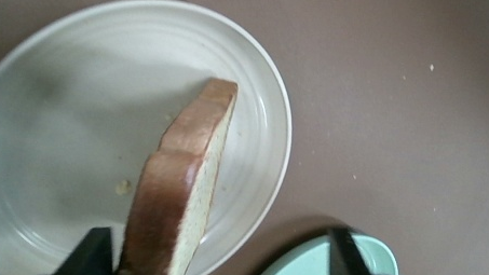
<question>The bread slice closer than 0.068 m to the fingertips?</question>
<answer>Yes.</answer>
